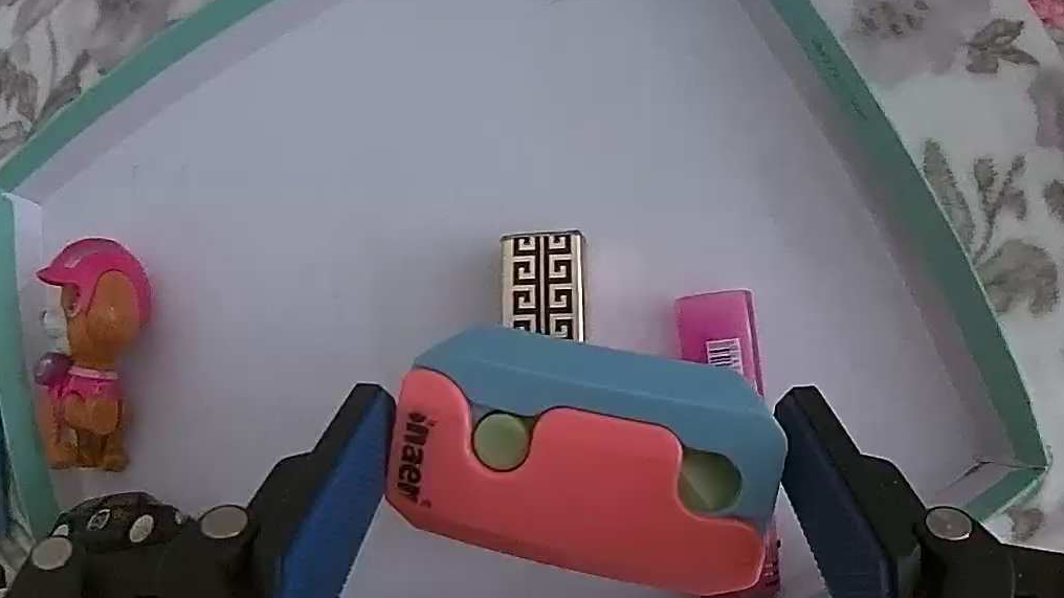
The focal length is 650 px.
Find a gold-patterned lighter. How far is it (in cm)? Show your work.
Position in the image: (540, 261)
Opposite edges: (502, 286), (585, 285)
Size in the image = sqrt((585 - 502)^2 + (286 - 285)^2) = 83 px
True size: about 2.0 cm
Distance from the camera = focal length * true size / size in the image = 650 * 2.0 / 83 = 15.7 cm
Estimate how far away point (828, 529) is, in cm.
8.0
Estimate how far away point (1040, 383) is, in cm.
14.9
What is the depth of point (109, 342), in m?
0.16
